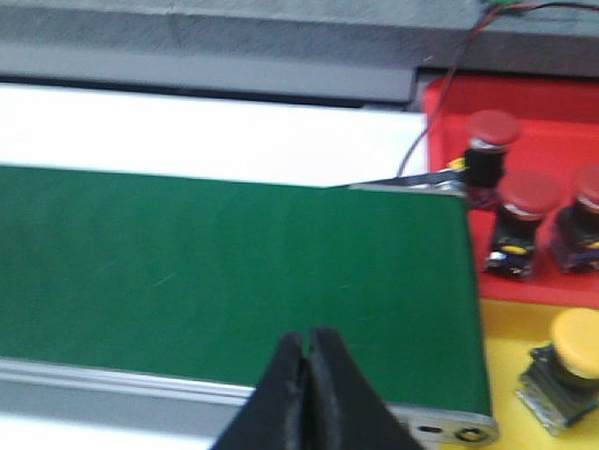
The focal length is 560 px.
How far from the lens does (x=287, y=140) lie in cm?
52.2

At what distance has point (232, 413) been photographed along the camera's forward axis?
0.314 metres

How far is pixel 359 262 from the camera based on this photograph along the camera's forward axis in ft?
1.096

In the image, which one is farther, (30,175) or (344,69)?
(344,69)

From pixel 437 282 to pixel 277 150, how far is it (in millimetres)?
235

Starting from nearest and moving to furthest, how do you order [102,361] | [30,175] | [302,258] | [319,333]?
[319,333], [102,361], [302,258], [30,175]

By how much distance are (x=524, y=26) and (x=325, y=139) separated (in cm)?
19.1

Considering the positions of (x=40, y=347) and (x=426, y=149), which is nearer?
(x=40, y=347)

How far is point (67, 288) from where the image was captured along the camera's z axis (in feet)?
1.061

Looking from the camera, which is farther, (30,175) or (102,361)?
(30,175)

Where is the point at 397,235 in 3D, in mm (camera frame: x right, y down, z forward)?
(60, 7, 347)

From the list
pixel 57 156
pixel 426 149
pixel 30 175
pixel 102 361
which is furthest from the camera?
pixel 57 156

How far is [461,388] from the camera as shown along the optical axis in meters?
0.280

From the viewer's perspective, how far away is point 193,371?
0.288 meters

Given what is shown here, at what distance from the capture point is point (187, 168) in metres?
0.498

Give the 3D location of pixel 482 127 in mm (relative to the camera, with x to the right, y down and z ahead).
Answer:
(131, -69, 405)

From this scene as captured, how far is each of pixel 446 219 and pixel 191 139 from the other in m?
0.269

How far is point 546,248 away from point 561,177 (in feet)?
0.296

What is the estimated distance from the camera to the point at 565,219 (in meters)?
0.394

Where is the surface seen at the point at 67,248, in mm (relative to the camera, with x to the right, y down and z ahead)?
(-140, 14, 344)

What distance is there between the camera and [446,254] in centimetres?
33.7

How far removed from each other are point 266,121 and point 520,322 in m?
0.297

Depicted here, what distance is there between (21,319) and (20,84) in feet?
1.230
